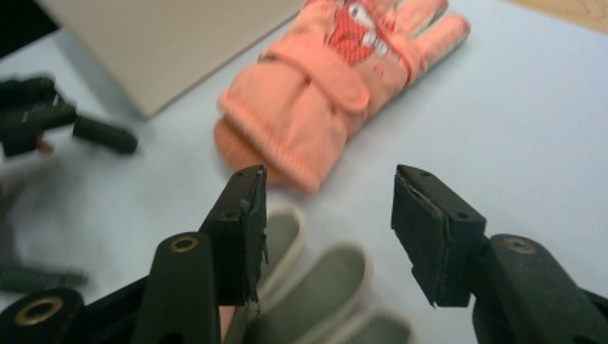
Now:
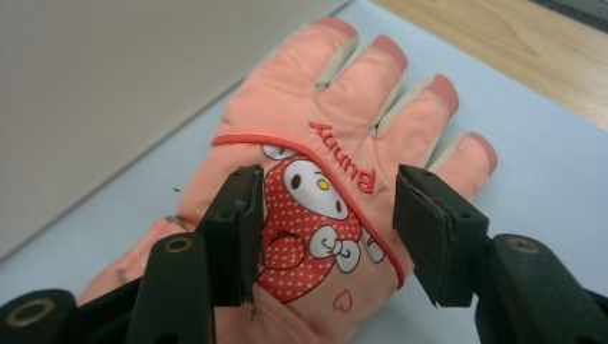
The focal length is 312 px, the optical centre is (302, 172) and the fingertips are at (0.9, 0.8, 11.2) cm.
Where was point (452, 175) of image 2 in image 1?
[432, 34]
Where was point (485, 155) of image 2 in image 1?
[461, 26]
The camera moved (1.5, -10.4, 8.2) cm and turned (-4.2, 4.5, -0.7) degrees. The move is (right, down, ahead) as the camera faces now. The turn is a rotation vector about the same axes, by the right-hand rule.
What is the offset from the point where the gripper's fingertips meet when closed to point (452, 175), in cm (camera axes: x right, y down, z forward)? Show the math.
Same point in image 1: (432, 34)
Lens distortion: small
Corrected for the turn = (432, 34) rotated by (4.2, -4.5, 0.7) degrees = (410, 12)
Disparity in y = 12 - 175 = -163 px
Pixels from centre = 12 - 172 = -160 px
Depth = (focal length · move down - pixels from centre · move ahead) / disparity = (312 · (-10.4) - (-160) · 8.2) / (-163) = (-3244.8 - (-1312)) / (-163) = -1932.8 / (-163) = 11.9 cm
Right of the camera = (x - centre x) · depth / focal length = (452 - 302) · 11.9 / 312 = 5.7 cm
Down from the camera = (y - centre y) · depth / focal length = (175 - 172) · 11.9 / 312 = 0.1 cm
From the fingertips = (right, down, depth) - fingertips = (5.7, 0.1, 11.9) - (0.9, 0.8, 11.2) = (4.8, -0.7, 0.7) cm
Is that point where the fingertips would close? maybe
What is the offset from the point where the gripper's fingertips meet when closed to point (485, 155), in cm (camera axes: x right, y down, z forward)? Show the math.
Same point in image 1: (461, 26)
Lens distortion: small
Corrected for the turn = (461, 26) rotated by (4.2, -4.5, 0.7) degrees = (438, 5)
Disparity in y = 5 - 155 = -150 px
Pixels from centre = 5 - 172 = -167 px
Depth = (focal length · move down - pixels from centre · move ahead) / disparity = (312 · (-10.4) - (-167) · 8.2) / (-150) = (-3244.8 - (-1369.4)) / (-150) = -1875.4 / (-150) = 12.5 cm
Right of the camera = (x - centre x) · depth / focal length = (485 - 302) · 12.5 / 312 = 7.3 cm
Down from the camera = (y - centre y) · depth / focal length = (155 - 172) · 12.5 / 312 = -0.7 cm
From the fingertips = (right, down, depth) - fingertips = (7.3, -0.7, 12.5) - (0.9, 0.8, 11.2) = (6.4, -1.5, 1.3) cm
Is that point where the fingertips would close? no
